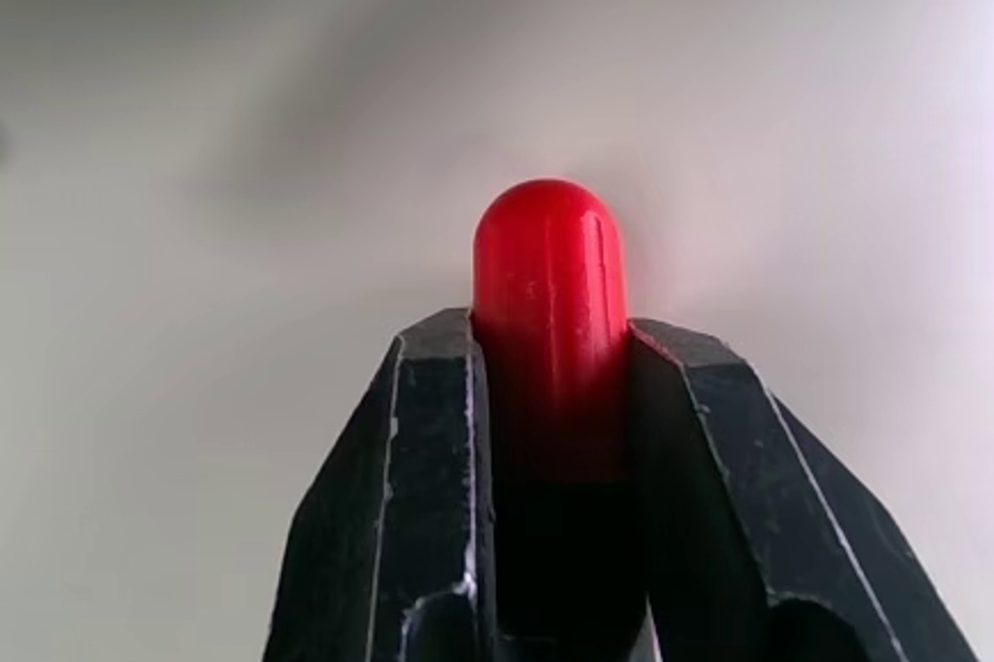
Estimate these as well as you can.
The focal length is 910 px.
**Question:** Find the true width of the red cap @ <551, 334>. In meters, please. Return JSON.
**Answer:** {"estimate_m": 0.015}

